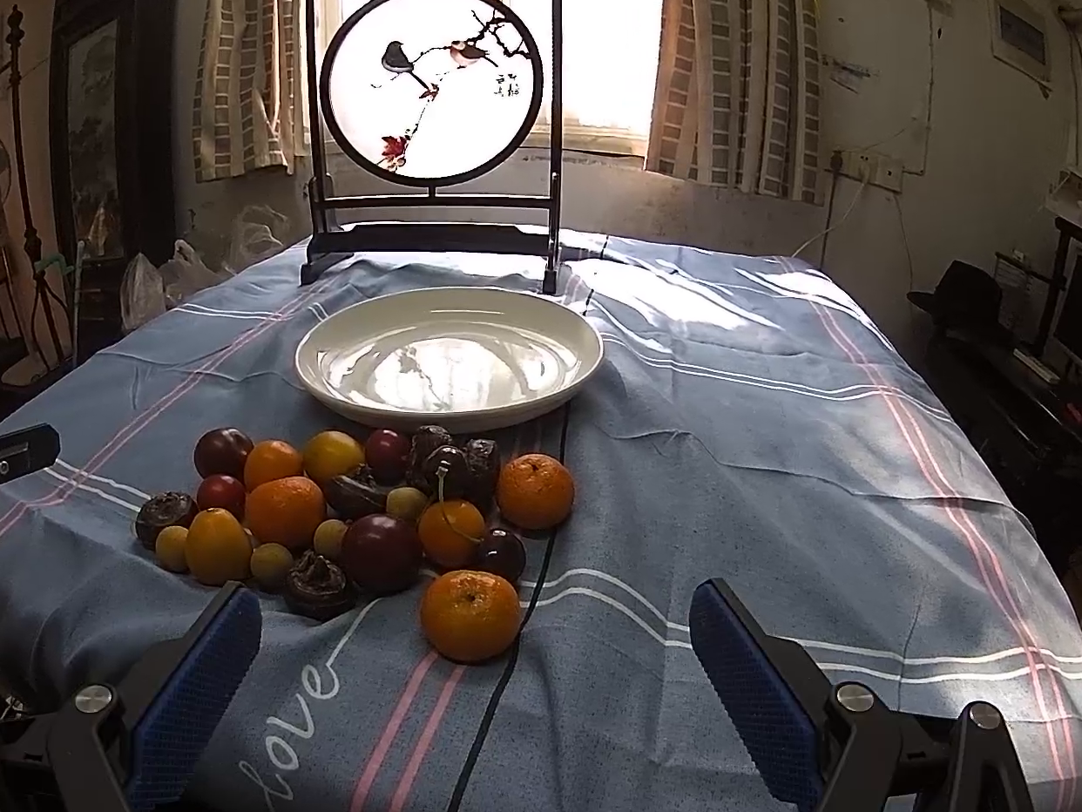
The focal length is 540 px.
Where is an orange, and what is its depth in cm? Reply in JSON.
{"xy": [471, 613], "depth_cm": 21.4}
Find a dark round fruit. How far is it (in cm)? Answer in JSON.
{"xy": [379, 558], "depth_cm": 24.6}
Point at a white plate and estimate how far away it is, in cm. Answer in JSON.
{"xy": [462, 358], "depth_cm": 46.9}
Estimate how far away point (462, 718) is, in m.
0.19
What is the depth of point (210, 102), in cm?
110.2
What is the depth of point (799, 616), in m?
0.23
